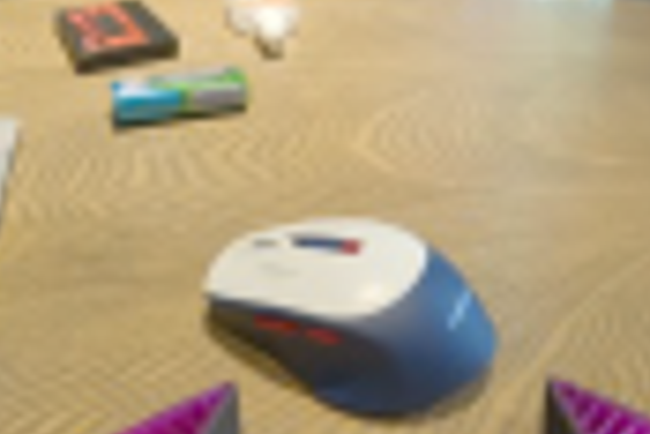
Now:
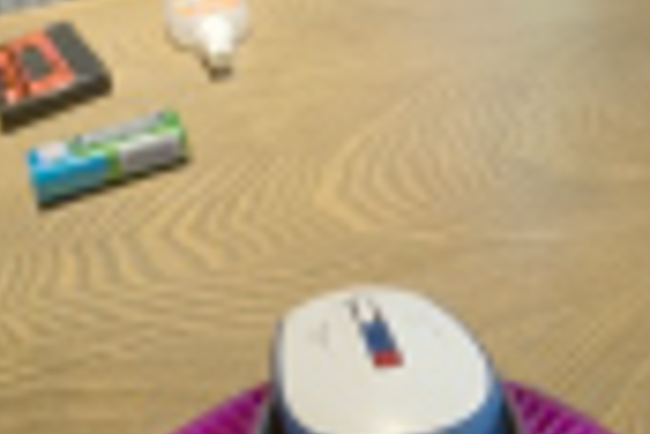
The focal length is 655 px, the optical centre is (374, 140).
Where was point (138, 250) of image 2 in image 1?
[201, 164]
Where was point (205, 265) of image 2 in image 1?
[258, 179]
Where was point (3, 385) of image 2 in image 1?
[77, 244]
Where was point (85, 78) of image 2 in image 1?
[156, 40]
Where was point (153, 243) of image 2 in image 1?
[214, 160]
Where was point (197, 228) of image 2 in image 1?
[252, 154]
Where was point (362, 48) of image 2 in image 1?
[393, 51]
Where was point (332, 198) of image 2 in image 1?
[364, 147]
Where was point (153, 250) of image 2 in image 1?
[214, 165]
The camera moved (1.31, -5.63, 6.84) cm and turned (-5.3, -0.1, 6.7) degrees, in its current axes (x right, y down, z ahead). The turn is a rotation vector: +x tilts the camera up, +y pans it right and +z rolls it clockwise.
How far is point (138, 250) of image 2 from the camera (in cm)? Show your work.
Same point in image 1: (201, 164)
Lens distortion: too large to triangulate
Estimated depth ≈ 27.3 cm
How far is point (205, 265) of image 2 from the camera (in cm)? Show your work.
Same point in image 1: (258, 179)
Lens distortion: small
Without the rotation = (258, 179) rotated by (5.3, 0.1, -6.7) degrees = (261, 132)
Disparity in y = 132 - 265 = -133 px
Pixels from centre = 132 - 140 = -8 px
Depth = (focal length × move down - pixels from centre × move ahead) / disparity = (655 × (-5.63) - (-8) × 6.84) / (-133) = (-3687.65 - (-54.72)) / (-133) = -3632.93 / (-133) = 27.3 cm
